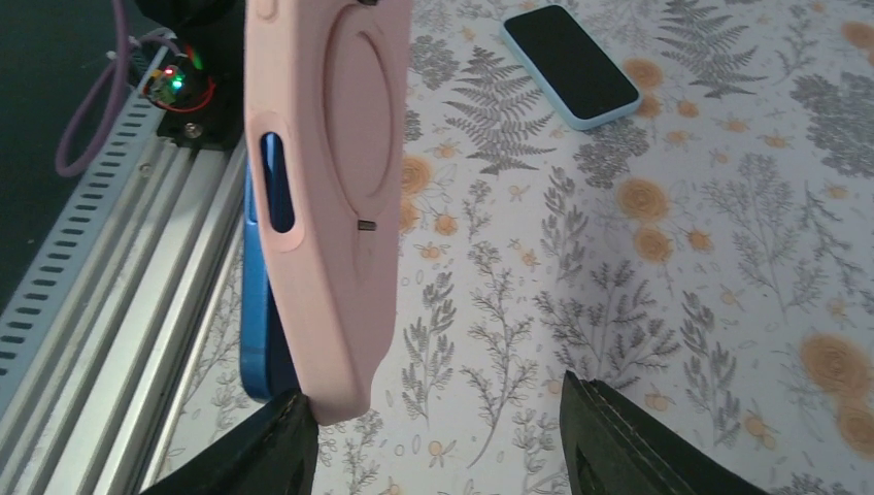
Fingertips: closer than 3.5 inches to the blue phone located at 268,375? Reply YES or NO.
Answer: YES.
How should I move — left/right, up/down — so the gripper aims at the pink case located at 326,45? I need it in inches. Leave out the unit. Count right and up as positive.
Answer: (-1.1, +2.8)
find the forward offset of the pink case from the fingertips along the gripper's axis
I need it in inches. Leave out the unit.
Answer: 1.5
